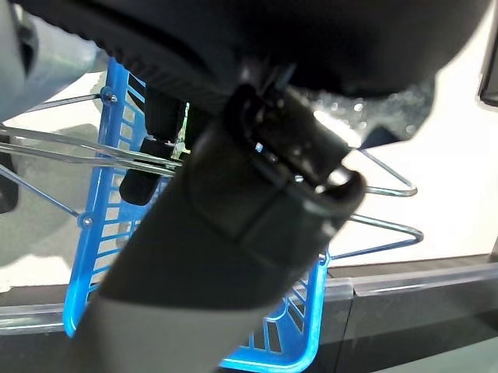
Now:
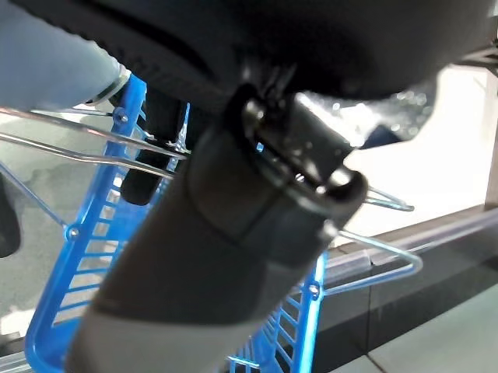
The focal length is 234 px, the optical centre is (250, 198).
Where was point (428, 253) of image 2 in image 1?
[417, 294]
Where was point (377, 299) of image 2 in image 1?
[353, 330]
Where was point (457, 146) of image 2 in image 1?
[472, 189]
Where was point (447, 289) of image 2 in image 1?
[431, 334]
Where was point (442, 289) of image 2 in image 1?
[426, 333]
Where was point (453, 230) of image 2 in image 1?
[449, 275]
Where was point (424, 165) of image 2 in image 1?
[433, 203]
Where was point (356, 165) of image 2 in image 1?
hidden
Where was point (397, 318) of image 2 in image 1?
[371, 353]
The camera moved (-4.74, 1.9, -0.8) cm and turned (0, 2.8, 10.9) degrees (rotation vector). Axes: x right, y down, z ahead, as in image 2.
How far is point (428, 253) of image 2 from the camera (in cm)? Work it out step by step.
Match in image 1: (417, 294)
Lens distortion: small
Without the rotation = (417, 294) rotated by (0, -2.8, -10.9) degrees = (415, 260)
Disparity in x = 415 - 428 = -13 px
Pixels from centre = 415 - 250 = 165 px
Depth = (focal length * move right - pixels from centre * move ahead) / disparity = (234 * (-4.74) - 165 * (-0.8)) / (-13) = (-1109.16 - (-132)) / (-13) = -977.16 / (-13) = 75.2 cm
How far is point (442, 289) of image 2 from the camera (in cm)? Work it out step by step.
Match in image 1: (426, 333)
Lens distortion: small
Without the rotation = (426, 333) rotated by (0, -2.8, -10.9) degrees = (430, 295)
Disparity in x = 430 - 442 = -12 px
Pixels from centre = 430 - 250 = 180 px
Depth = (focal length * move right - pixels from centre * move ahead) / disparity = (234 * (-4.74) - 180 * (-0.8)) / (-12) = (-1109.16 - (-144)) / (-12) = -965.16 / (-12) = 80.4 cm
